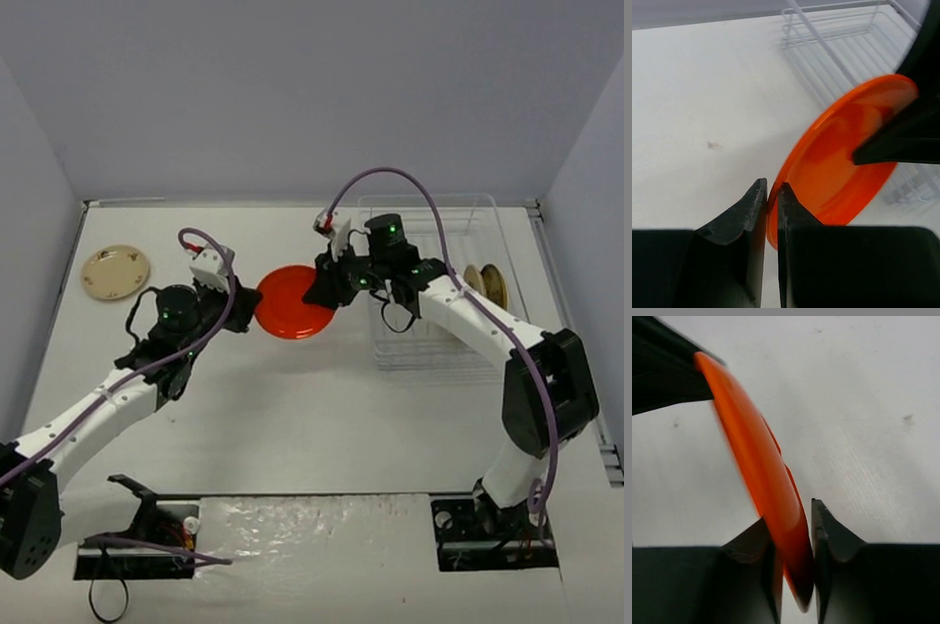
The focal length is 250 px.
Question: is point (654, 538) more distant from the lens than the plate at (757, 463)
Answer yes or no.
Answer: yes

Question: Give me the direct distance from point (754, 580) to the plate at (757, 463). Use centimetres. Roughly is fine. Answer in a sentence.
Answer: The plate at (757, 463) lies at a distance from point (754, 580) of about 4 cm.

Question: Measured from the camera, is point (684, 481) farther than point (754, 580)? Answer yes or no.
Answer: yes

